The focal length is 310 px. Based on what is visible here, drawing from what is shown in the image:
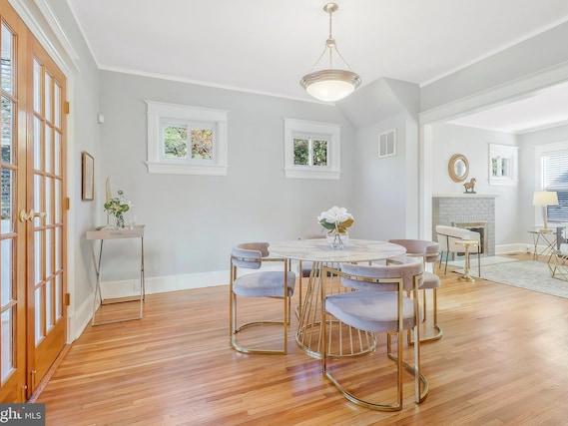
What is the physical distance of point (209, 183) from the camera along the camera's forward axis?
4131mm

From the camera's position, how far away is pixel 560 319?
2811 mm

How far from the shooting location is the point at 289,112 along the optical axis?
4.54m

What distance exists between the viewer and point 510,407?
1.61 metres

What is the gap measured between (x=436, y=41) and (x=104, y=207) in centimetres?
391

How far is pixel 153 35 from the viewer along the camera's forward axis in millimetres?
2964

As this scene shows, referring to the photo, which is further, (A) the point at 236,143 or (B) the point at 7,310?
(A) the point at 236,143

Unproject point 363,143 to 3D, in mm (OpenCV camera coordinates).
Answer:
(1276, -1112, 4841)

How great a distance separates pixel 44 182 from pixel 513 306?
4.36m

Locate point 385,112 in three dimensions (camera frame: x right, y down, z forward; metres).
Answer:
(1.44, -1.43, 4.29)

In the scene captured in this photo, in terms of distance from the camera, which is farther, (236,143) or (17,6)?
(236,143)

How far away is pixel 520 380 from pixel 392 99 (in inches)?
132

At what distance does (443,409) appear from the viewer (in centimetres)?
161

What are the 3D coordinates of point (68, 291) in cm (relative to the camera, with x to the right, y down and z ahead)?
(-169, 62, 249)

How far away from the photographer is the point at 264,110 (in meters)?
4.38

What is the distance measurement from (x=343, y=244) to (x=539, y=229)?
6260 millimetres

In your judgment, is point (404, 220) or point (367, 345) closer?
point (367, 345)

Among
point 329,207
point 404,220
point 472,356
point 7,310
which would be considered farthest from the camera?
point 329,207

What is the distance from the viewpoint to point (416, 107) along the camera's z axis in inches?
162

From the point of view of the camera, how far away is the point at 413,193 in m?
4.13

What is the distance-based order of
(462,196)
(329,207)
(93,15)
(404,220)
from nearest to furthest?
(93,15), (404,220), (329,207), (462,196)

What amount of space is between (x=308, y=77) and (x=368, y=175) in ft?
8.74

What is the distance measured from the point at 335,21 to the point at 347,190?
107 inches
